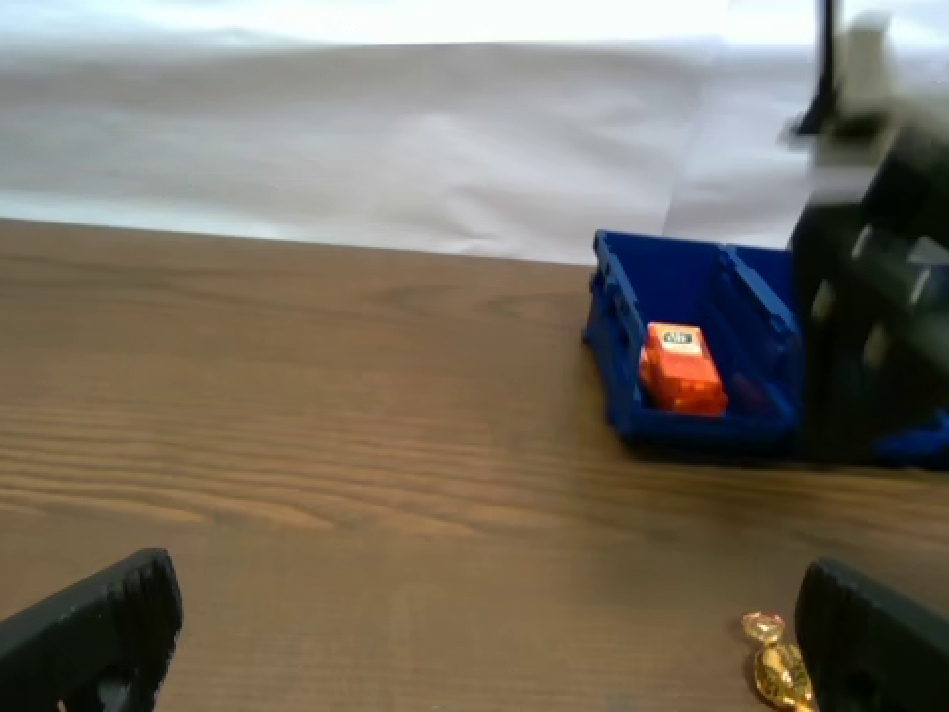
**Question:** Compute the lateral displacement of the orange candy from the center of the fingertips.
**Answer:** Right: 10.8 centimeters

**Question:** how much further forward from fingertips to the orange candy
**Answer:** 28.3 centimeters

